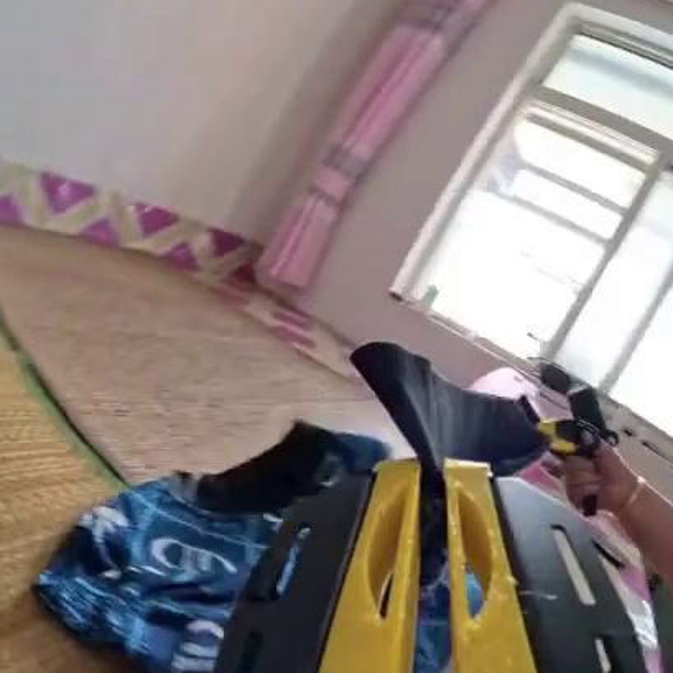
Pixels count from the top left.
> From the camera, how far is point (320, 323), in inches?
approx. 80.0 in
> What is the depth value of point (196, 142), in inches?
approx. 69.1 in
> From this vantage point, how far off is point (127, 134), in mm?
approx. 1539 mm
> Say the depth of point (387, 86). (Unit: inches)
approx. 74.5 in
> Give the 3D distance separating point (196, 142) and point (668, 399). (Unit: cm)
approx. 207.3 cm
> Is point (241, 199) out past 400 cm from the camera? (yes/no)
no
